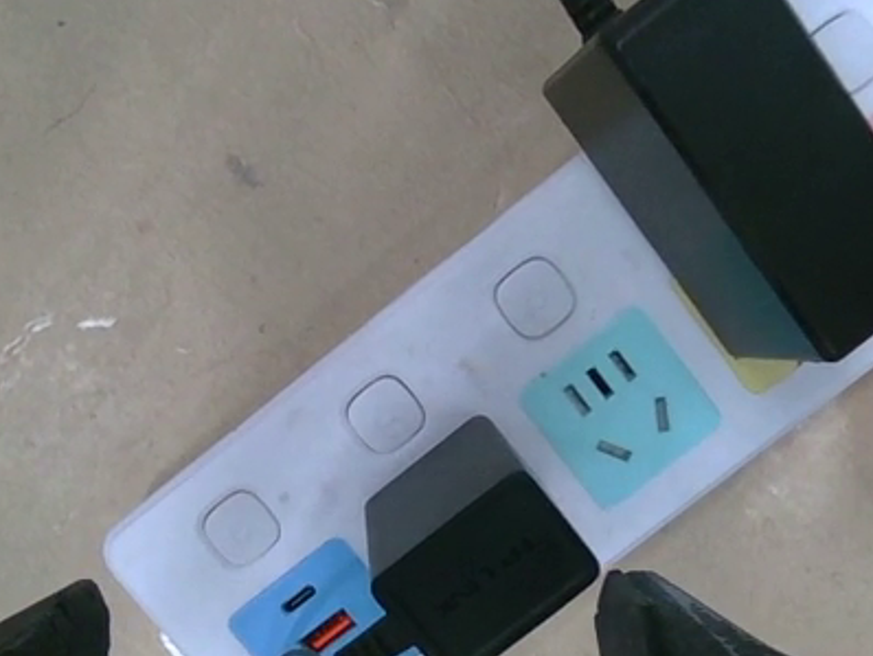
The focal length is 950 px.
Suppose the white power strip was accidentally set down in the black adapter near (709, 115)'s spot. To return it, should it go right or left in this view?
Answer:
left
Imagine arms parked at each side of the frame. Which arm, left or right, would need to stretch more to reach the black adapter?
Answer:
left
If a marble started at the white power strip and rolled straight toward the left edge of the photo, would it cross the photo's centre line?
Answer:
no
